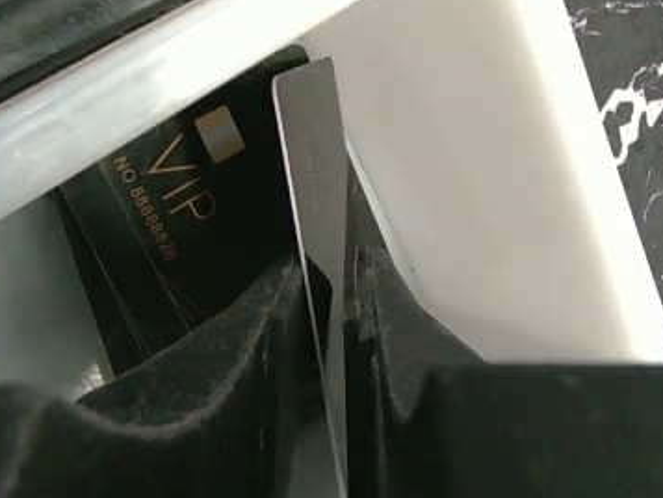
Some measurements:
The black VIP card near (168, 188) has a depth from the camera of 15.8 cm.
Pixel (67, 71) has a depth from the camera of 8.5 cm.
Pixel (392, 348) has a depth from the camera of 9.1 cm.
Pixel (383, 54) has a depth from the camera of 15.4 cm.
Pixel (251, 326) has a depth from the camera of 10.0 cm.
